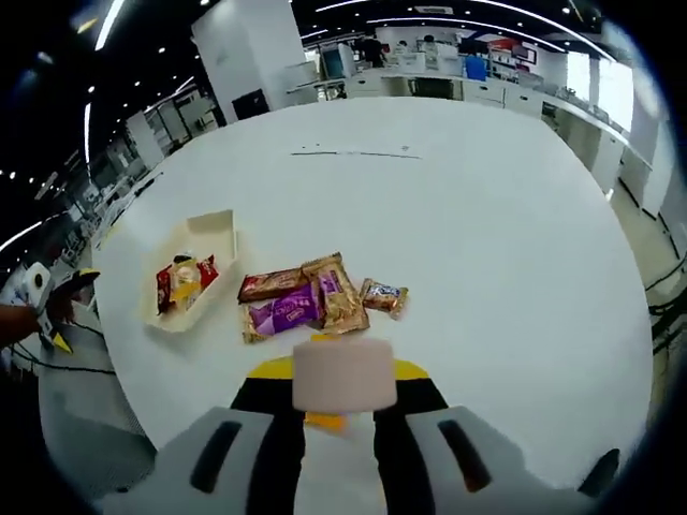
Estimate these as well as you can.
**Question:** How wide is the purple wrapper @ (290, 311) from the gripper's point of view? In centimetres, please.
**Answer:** 2.9 cm

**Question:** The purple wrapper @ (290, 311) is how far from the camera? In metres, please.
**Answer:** 0.196 m

